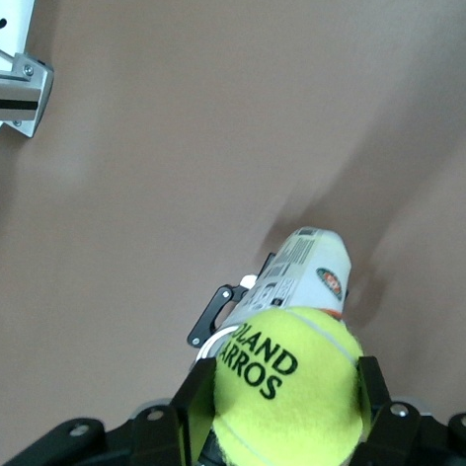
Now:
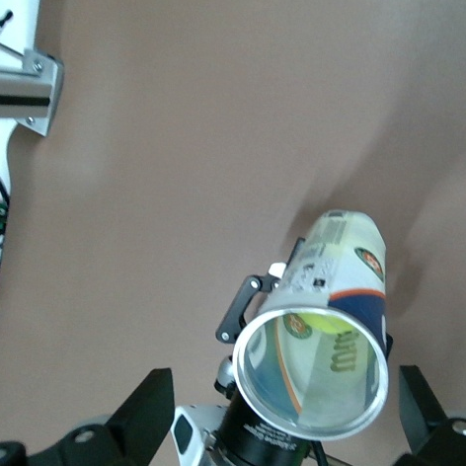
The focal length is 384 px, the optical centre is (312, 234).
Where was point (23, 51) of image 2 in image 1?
[13, 55]
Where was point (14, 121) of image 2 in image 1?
[0, 123]
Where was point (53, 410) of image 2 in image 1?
[22, 404]
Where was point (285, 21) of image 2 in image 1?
[269, 49]
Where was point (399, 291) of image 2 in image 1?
[362, 304]
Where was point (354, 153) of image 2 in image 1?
[328, 175]
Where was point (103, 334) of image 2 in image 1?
[77, 331]
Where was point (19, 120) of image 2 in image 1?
[5, 122]
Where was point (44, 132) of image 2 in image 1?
[30, 134]
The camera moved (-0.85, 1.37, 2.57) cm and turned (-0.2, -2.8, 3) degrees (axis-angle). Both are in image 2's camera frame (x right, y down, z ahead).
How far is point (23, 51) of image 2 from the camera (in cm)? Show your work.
In image 1: (13, 55)
Lens distortion: small
With the camera's turn undone = (13, 55) rotated by (0.2, 2.8, -3) degrees = (33, 75)
Parallax in y = 75 − 51 = 24 px
Pixels from centre = 75 − 234 = -159 px
Depth = (focal length × move down − pixels from centre × move ahead) ÷ parallax = (384 × 1.37 − (-159) × 2.57) ÷ 24 = (526.08 − (-408.63)) ÷ 24 = 934.71 ÷ 24 = 38.9 cm
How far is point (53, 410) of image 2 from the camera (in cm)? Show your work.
In image 1: (22, 404)
Lens distortion: small
With the camera's turn undone = (22, 404) rotated by (0.2, 2.8, -3) degrees = (60, 411)
Parallax in x = 60 − 53 = 7 px, too small to triangulate
Depth by eye ≈ 54.4 cm
